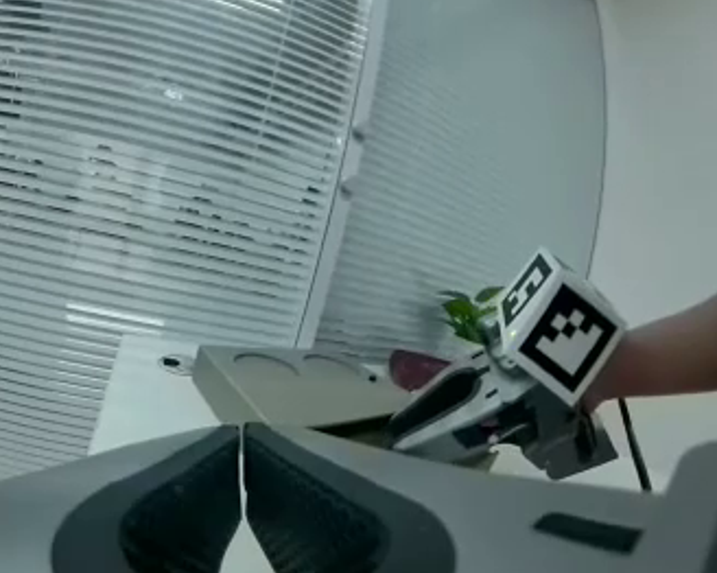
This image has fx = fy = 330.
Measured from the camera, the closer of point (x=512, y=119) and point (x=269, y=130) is point (x=269, y=130).
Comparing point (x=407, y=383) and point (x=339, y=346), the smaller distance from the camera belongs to point (x=407, y=383).
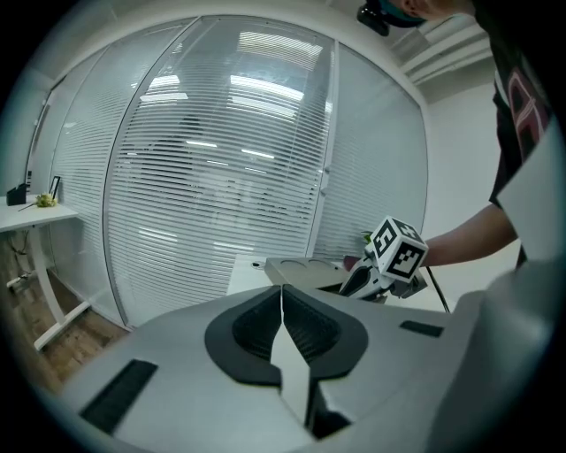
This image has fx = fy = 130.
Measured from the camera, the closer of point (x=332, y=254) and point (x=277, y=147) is point (x=277, y=147).
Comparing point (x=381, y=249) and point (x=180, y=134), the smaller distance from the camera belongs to point (x=381, y=249).
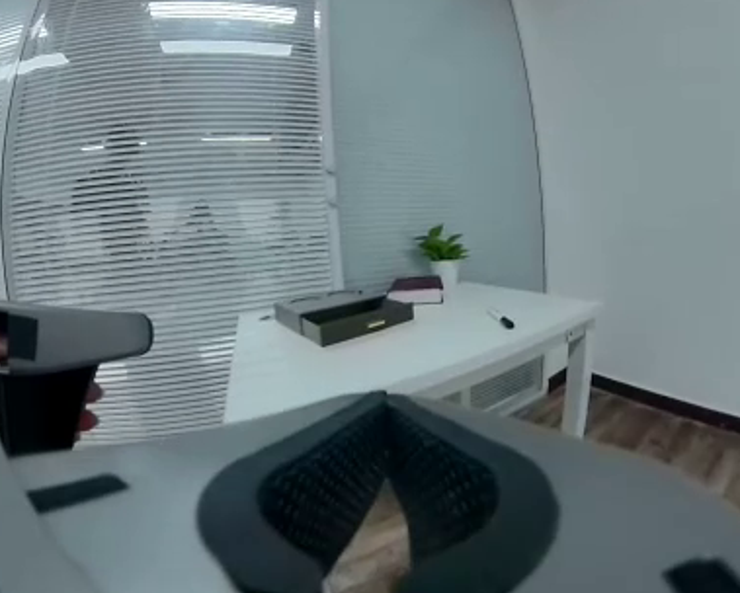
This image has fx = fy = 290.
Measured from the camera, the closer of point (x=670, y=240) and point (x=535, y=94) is point (x=670, y=240).
